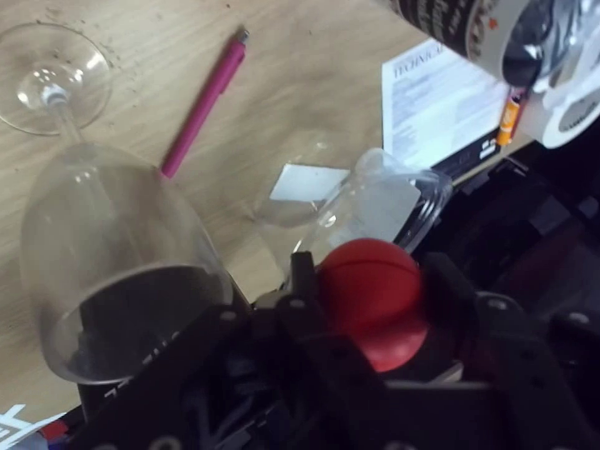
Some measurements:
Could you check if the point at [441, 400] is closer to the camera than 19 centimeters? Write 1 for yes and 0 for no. 1
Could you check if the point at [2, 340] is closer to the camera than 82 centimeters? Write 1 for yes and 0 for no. 1
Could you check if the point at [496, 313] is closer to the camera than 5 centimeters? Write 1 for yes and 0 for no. 0
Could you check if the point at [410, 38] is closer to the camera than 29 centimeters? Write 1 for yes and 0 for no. 0
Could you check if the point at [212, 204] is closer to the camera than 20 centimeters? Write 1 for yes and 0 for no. 0
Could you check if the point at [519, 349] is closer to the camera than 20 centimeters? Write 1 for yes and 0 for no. 1
